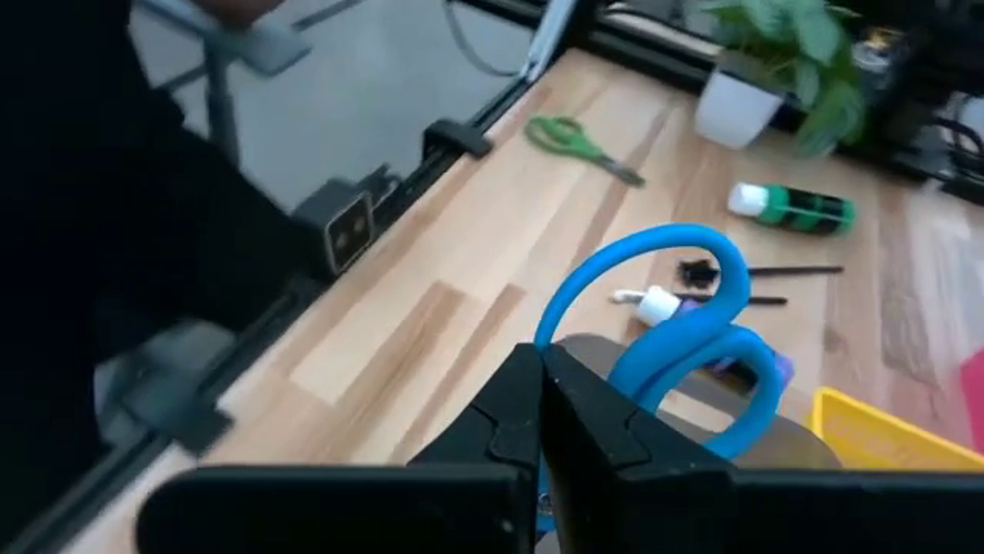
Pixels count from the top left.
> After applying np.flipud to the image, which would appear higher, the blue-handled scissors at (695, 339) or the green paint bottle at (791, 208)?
The blue-handled scissors
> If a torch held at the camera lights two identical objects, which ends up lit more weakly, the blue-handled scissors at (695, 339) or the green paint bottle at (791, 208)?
The green paint bottle
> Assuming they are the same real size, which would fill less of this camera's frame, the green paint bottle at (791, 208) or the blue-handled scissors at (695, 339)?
The green paint bottle
